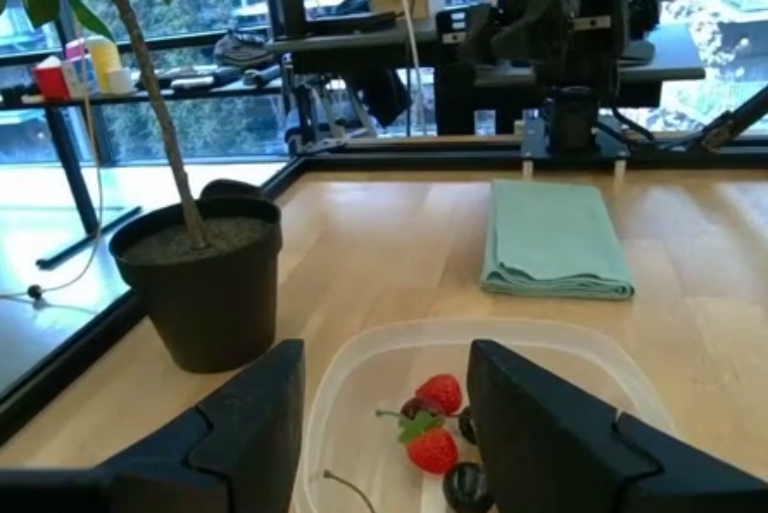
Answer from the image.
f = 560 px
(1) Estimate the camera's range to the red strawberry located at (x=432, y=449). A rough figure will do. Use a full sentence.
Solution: The camera is separated from the red strawberry located at (x=432, y=449) by 29 cm.
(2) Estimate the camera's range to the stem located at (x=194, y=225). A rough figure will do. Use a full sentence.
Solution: The camera is separated from the stem located at (x=194, y=225) by 39 cm.
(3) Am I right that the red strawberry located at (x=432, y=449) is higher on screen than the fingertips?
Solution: No.
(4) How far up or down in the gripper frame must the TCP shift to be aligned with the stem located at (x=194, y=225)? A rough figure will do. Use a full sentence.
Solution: The up/down move of the end effector in its own frame that lines it up with the stem located at (x=194, y=225) is 5 cm down.
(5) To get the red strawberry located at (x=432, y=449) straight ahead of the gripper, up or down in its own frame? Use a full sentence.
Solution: For pointing at the red strawberry located at (x=432, y=449), the required vertical shift in the gripper's own frame is down.
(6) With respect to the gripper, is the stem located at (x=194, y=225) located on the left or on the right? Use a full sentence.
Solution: The side of the gripper that the stem located at (x=194, y=225) is on is the left.
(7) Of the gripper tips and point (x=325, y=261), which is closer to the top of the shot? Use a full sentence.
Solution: Point (x=325, y=261) is nearer the top of the shot than the gripper tips.
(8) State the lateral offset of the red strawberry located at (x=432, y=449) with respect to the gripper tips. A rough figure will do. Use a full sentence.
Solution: To be in line with the red strawberry located at (x=432, y=449), the fingertips should slide 4 cm right.
